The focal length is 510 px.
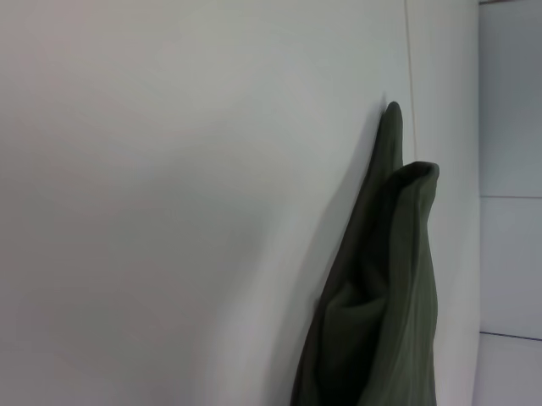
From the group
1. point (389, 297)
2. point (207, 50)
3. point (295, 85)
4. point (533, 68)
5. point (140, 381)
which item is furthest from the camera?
point (533, 68)

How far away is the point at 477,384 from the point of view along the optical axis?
1173mm

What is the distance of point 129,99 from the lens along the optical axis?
4.31 inches

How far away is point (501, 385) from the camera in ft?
3.795

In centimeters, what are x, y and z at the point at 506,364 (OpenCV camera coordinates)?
(55.3, 36.5, 119.4)

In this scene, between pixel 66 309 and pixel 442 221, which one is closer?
pixel 66 309

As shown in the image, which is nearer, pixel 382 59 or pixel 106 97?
pixel 106 97

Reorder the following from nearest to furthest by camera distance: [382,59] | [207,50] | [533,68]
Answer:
[207,50]
[382,59]
[533,68]

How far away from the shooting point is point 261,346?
17.2 cm

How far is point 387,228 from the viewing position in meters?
0.263

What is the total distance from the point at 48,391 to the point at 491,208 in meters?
1.097

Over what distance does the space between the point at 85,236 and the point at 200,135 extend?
0.046 meters

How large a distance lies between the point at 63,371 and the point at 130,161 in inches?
1.71

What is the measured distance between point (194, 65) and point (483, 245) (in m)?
1.119

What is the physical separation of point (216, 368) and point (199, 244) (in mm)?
37

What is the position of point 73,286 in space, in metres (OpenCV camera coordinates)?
(-0.036, 0.015, 0.097)

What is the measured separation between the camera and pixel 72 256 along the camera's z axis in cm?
9.6

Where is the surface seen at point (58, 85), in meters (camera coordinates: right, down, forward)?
(-0.037, -0.022, 0.093)

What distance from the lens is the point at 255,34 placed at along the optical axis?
0.160 m

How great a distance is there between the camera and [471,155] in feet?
2.768

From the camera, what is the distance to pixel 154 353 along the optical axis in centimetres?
12.0

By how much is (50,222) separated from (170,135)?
40 millimetres

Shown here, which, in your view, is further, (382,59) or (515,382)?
(515,382)
